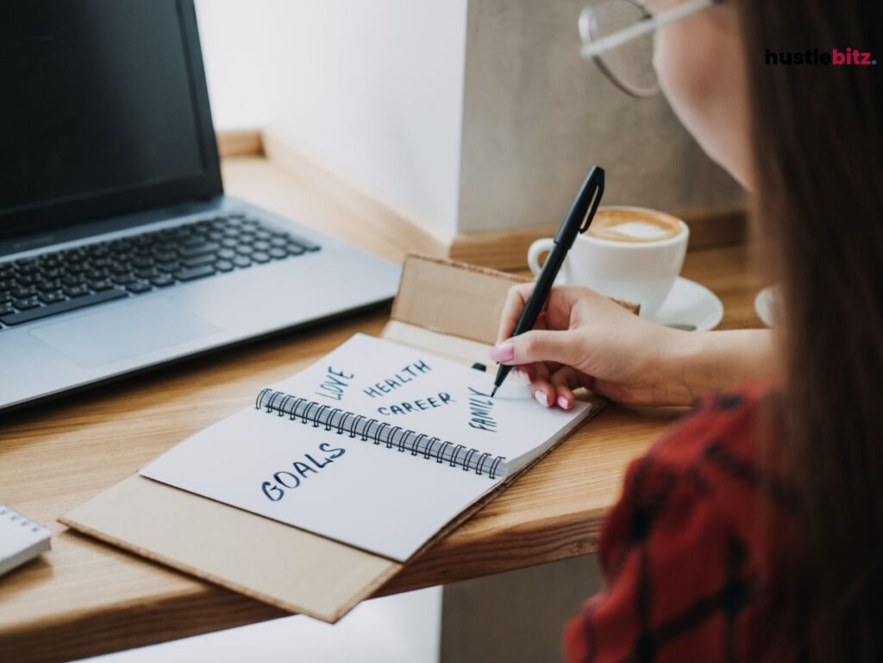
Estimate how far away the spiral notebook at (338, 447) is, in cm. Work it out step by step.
Edges: (140, 472), (591, 406)
Real span ≈ 29.9 cm
Span in pixels = sqrt((591 - 140)^2 + (472 - 406)^2) = 456 px
Focal length ≈ 930 px
Depth = focal length * real span / span in pixels = 930 * 29.9 / 456 = 61.0 cm
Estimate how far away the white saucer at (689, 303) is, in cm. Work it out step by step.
Edges: (667, 296), (718, 325)
Real span ≈ 5.4 cm
Span in pixels = sqrt((718 - 667)^2 + (325 - 296)^2) = 59 px
Depth = focal length * real span / span in pixels = 930 * 5.4 / 59 = 85.1 cm
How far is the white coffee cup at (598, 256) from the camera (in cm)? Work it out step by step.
Edges: (533, 241), (671, 291)
Real span ≈ 12.5 cm
Span in pixels = sqrt((671 - 533)^2 + (291 - 241)^2) = 147 px
Depth = focal length * real span / span in pixels = 930 * 12.5 / 147 = 79.1 cm
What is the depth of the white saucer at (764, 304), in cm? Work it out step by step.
Edges: (767, 287), (767, 327)
Real span ≈ 3.7 cm
Span in pixels = 327 - 287 = 40 px
Depth = focal length * real span / span in pixels = 930 * 3.7 / 40 = 86.0 cm
